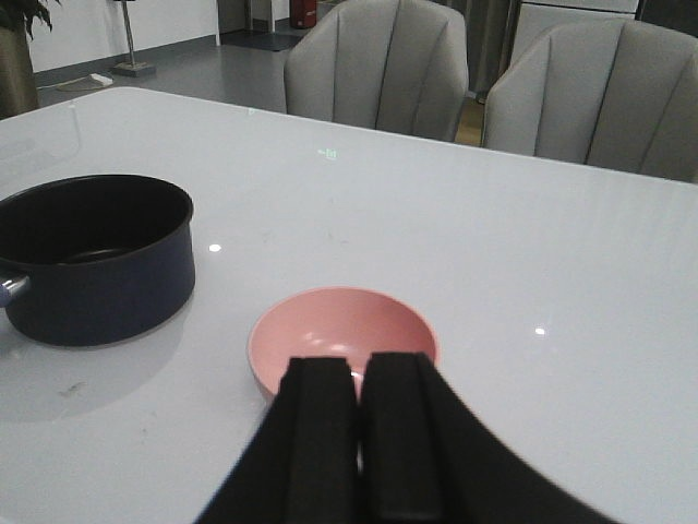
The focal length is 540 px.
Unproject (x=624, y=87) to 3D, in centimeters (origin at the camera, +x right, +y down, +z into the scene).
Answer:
(60.3, -34.9, 117.3)

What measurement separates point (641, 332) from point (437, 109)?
0.891 meters

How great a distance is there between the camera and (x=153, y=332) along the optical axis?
0.465 metres

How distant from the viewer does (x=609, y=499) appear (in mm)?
346

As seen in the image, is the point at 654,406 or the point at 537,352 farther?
the point at 537,352

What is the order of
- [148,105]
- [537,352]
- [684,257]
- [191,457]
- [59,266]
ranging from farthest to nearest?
[148,105], [684,257], [537,352], [59,266], [191,457]

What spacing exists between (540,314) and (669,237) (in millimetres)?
263

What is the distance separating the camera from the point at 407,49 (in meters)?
1.347

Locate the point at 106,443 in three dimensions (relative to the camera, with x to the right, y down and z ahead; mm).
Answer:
(-162, 131, 367)

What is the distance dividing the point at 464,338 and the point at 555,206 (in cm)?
32.5

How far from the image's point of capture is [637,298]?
542 millimetres

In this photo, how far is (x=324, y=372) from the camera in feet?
0.339

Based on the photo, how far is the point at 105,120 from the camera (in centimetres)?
94.0

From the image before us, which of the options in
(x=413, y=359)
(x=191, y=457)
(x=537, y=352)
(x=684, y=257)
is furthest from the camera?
(x=684, y=257)

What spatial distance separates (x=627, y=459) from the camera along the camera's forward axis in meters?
0.374

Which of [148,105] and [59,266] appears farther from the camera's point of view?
[148,105]

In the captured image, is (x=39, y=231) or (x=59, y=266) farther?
(x=39, y=231)

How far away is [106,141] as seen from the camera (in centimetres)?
85.5

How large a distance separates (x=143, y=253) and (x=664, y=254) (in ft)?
1.833

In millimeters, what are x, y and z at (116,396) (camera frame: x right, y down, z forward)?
(-171, 110, 403)

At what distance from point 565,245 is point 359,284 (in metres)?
0.261

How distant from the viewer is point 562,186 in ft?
2.546
